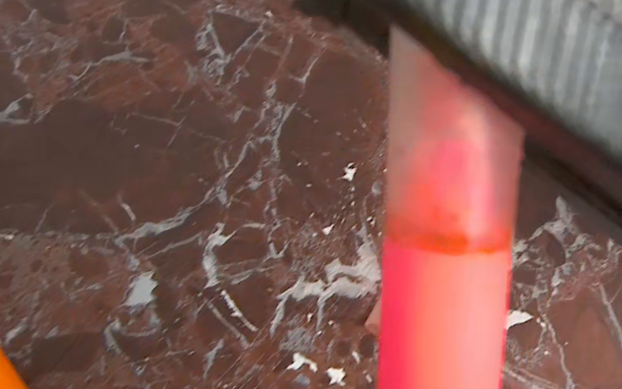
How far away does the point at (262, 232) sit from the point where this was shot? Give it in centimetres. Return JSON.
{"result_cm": 36.4}
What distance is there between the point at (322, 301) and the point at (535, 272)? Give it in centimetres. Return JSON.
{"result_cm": 16.4}
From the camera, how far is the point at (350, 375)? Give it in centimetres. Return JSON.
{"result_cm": 32.0}
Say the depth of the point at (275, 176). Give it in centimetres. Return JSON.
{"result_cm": 38.9}
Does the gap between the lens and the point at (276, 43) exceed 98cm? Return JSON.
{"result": false}
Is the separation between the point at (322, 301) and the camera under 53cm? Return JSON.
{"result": true}
